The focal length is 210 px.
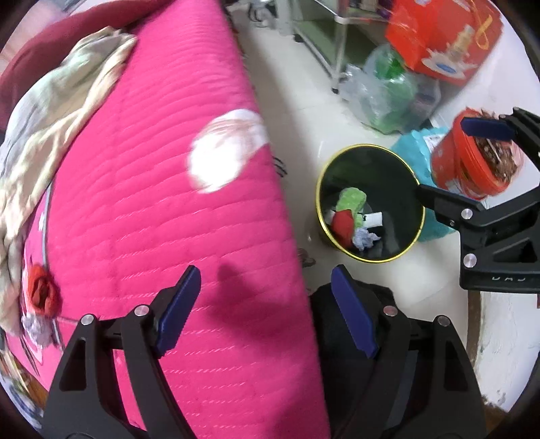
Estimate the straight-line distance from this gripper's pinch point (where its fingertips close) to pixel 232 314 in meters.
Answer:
0.042

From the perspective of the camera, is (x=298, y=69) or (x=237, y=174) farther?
(x=298, y=69)

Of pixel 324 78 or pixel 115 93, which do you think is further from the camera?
pixel 324 78

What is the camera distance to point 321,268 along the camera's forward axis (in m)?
0.573

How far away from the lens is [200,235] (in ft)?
0.471

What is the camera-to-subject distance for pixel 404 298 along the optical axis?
51.7 centimetres

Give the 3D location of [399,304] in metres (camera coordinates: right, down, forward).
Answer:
(0.429, 0.279, 0.518)

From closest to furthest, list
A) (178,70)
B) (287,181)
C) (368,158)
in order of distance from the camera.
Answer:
(178,70)
(368,158)
(287,181)

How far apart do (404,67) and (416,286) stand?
65.2cm

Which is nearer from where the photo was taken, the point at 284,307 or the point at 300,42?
the point at 284,307

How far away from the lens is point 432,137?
42.8 centimetres

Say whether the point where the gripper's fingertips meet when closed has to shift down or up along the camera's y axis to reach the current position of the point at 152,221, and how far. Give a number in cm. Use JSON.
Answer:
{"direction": "up", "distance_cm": 3.1}

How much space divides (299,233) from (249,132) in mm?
455

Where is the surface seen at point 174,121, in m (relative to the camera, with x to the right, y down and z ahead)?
(-0.083, -0.087, 0.164)

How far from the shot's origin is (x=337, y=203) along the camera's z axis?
0.575 metres

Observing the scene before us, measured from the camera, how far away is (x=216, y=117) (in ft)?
0.550

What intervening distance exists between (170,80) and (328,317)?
1.000 ft

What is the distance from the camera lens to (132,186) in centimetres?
15.6

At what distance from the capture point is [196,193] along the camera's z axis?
15.0 cm

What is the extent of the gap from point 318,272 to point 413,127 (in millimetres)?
609

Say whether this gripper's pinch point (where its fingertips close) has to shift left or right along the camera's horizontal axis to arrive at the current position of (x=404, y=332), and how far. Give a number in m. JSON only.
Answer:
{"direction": "right", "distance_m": 0.052}

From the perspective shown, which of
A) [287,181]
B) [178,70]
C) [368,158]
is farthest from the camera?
[287,181]

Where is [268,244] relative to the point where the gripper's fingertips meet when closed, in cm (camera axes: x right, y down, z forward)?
(0.3, -1.3, 2.7)

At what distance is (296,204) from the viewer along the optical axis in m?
0.619

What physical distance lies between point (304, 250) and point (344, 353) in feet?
1.428

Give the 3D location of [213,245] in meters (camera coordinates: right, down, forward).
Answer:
(-0.036, 0.020, 0.143)

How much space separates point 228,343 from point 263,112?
744 millimetres
